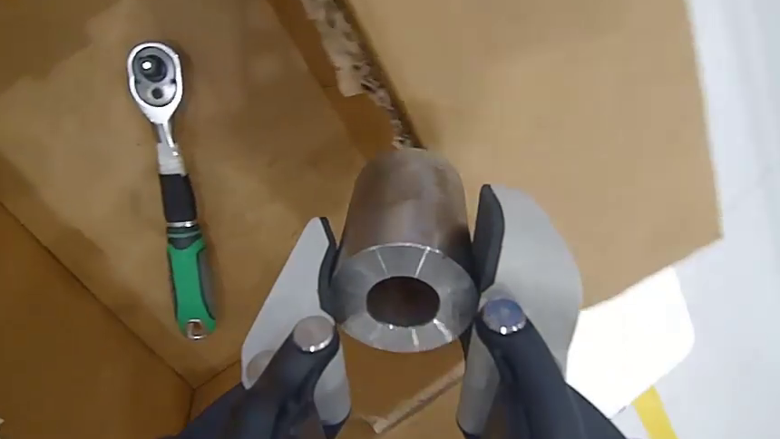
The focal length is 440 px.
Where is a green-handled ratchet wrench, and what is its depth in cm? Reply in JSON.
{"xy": [153, 63], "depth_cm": 25.5}
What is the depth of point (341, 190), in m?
0.334
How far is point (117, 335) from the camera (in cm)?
30.3
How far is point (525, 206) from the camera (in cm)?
11.2
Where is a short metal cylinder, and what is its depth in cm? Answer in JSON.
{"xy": [403, 277], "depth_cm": 11.4}
